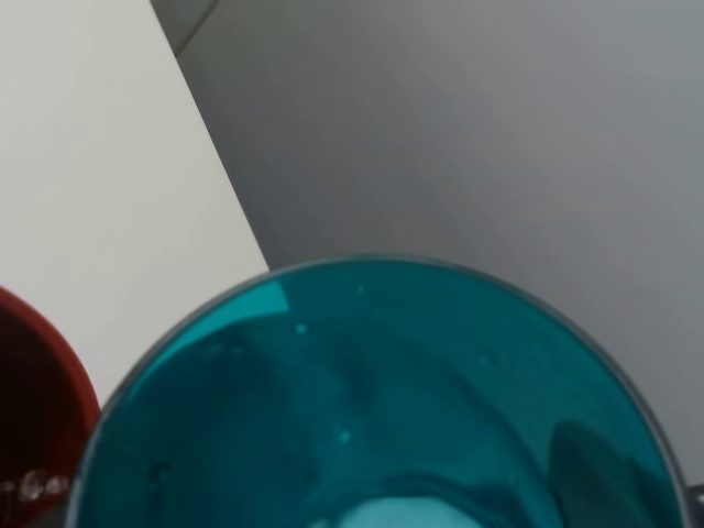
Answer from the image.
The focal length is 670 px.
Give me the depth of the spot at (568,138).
0.322m
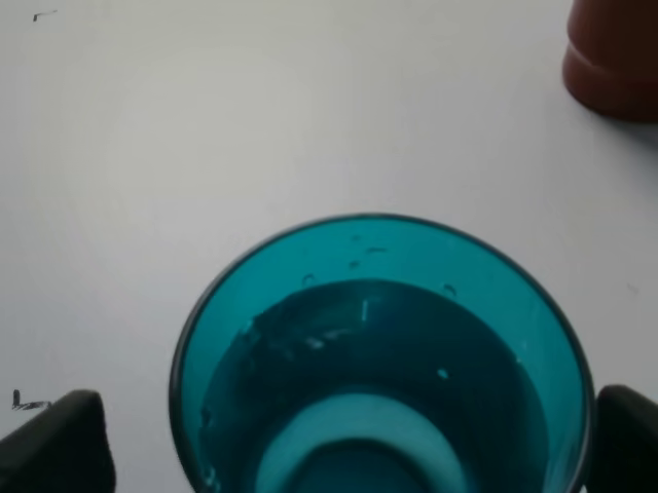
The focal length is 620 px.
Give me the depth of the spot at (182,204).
0.259m
